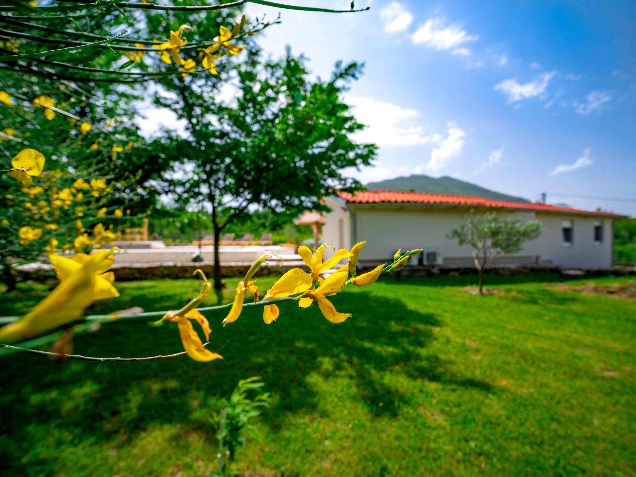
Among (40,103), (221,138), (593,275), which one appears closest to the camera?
(40,103)

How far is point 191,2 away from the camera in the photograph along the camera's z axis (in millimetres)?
3752

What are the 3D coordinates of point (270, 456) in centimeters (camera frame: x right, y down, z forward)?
(-33, 149, 208)

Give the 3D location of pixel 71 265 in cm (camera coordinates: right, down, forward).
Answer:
(-20, 2, 25)

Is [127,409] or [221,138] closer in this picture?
[127,409]

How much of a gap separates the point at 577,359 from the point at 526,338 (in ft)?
2.12

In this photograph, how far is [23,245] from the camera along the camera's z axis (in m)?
2.06

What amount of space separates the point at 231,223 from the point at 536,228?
8131 millimetres

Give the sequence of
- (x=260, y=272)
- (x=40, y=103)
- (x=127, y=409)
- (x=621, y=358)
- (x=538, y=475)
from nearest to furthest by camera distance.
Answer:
(x=40, y=103)
(x=538, y=475)
(x=127, y=409)
(x=621, y=358)
(x=260, y=272)

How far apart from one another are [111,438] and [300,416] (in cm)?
136

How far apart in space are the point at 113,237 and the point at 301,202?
381 centimetres

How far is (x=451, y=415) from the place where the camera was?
8.36 feet

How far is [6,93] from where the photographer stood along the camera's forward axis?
3.62 ft

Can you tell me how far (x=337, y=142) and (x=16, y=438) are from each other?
5204 millimetres

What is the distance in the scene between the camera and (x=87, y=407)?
2.47 m

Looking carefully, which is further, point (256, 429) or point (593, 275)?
point (593, 275)

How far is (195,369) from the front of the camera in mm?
3219

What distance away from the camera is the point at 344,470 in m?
1.99

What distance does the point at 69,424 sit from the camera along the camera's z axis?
7.46 feet

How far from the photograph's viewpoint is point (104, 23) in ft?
4.86

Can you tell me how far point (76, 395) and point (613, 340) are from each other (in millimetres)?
6760

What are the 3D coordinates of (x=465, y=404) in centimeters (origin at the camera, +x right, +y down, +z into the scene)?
(131, 146, 269)

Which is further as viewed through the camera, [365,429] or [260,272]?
[260,272]
